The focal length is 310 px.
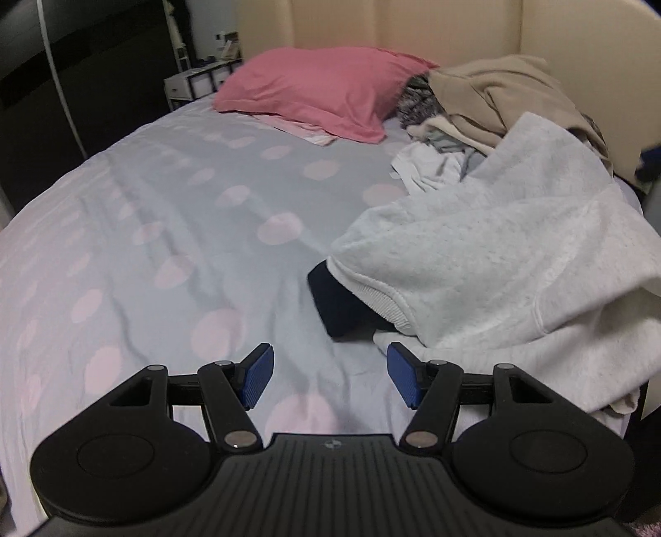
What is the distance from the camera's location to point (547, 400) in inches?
2.78

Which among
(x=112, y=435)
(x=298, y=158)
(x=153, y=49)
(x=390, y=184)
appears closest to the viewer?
(x=112, y=435)

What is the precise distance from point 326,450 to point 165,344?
366mm

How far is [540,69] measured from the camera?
1.234 feet

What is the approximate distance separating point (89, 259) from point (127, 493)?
65.4 centimetres

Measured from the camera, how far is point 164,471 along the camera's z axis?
46 mm

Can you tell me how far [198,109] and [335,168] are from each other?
0.93 metres

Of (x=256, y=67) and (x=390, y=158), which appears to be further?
(x=256, y=67)

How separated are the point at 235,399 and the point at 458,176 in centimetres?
50.3

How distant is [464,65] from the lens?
1.398 ft

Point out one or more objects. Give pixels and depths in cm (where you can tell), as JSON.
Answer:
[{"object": "cream padded headboard", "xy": [412, 29], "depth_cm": 75.3}, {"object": "white bedside shelf", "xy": [199, 78], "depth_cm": 131.5}, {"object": "light grey sweatshirt", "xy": [495, 256]}, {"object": "pink pillow", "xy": [322, 91], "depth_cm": 71.3}, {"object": "beige garment", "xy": [495, 95], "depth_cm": 38.5}, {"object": "dark folded garment", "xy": [338, 305]}]

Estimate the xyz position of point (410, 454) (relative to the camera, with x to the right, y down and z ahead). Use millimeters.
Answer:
(17, 40, 58)

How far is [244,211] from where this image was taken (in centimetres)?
52.7

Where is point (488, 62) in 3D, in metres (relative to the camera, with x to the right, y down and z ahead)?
(0.270, -0.370, 0.394)

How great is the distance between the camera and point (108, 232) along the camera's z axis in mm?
541

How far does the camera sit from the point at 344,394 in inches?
11.65

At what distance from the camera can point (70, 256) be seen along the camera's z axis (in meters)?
0.50

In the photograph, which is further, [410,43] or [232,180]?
[410,43]
